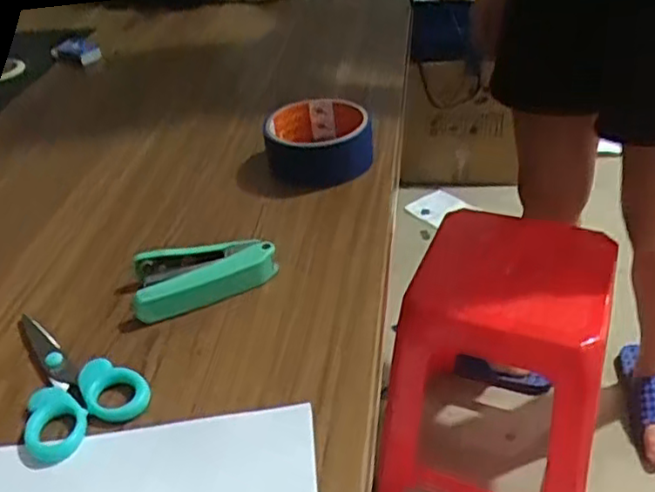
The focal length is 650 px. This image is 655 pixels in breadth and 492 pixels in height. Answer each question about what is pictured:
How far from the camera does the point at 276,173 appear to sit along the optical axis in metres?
0.528

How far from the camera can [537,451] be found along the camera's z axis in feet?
3.847

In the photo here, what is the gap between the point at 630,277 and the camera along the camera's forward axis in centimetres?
110.5

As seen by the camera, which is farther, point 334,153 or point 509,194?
point 509,194

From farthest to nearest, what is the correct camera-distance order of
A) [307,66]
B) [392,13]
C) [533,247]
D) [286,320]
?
1. [533,247]
2. [392,13]
3. [307,66]
4. [286,320]

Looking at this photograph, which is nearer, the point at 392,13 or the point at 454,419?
the point at 392,13

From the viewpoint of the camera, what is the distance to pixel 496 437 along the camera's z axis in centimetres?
116.7

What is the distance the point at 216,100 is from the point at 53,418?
0.364 meters

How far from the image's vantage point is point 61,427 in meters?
0.334

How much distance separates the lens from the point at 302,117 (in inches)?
21.54

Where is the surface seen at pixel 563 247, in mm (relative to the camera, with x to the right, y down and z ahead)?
(362, 2, 989)

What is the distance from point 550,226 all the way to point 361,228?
62.4 cm

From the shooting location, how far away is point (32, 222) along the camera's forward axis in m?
0.534

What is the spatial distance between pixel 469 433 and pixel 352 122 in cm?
83.4

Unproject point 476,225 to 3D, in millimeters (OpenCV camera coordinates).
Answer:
(233, -32, 1009)

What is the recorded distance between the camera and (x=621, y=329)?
1.220 metres

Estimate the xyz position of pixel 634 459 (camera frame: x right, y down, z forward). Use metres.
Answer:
(0.529, 0.367, 1.113)

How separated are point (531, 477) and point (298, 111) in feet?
2.850

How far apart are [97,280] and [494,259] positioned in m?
0.751

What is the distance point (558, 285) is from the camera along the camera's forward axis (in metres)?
1.045

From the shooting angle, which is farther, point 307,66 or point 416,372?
point 416,372

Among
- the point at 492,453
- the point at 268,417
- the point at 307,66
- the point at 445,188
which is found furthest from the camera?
the point at 445,188

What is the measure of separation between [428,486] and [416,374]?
0.292 m
